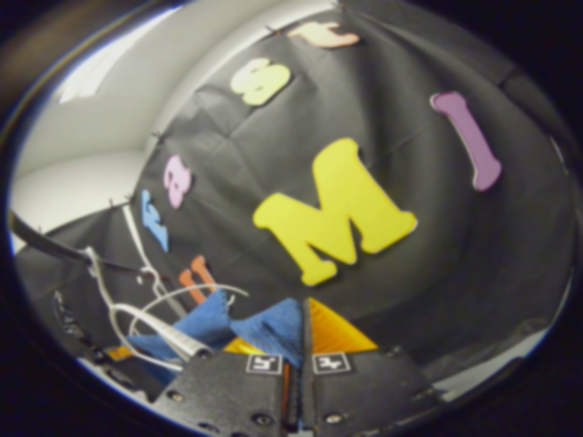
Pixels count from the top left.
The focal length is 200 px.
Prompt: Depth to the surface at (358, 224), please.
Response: I'd say 42.7 centimetres.

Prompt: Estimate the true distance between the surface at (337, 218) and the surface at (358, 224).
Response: Around 5.3 centimetres.

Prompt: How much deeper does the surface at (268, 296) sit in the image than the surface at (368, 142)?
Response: Just about 19.0 centimetres.

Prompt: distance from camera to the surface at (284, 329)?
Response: Around 9.6 centimetres.

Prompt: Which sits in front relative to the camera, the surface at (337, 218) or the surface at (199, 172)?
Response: The surface at (337, 218), it seems.

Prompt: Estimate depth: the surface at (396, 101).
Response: 33.3 centimetres or so.

